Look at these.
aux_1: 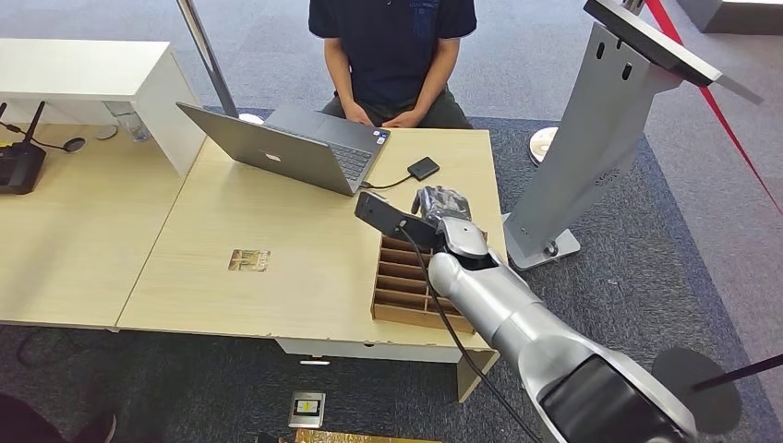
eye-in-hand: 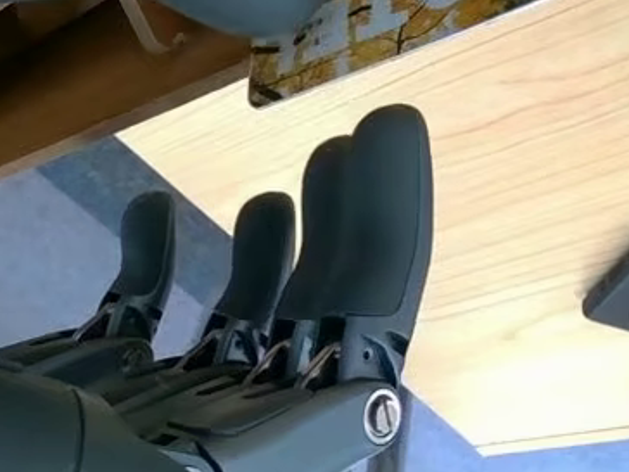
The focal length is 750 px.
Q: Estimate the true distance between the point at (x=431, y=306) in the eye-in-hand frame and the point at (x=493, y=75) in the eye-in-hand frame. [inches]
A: 6.6 in
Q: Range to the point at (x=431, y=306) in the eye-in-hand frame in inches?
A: 17.4 in
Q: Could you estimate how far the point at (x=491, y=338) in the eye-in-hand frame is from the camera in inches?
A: 18.0 in
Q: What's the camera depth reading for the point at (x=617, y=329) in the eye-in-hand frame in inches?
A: 17.1 in
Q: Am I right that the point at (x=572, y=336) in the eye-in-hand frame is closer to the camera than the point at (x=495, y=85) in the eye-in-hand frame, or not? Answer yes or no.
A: No
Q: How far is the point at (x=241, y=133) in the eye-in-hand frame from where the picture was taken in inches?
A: 13.8 in
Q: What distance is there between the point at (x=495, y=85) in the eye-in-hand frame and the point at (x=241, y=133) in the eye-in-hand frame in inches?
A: 4.6 in
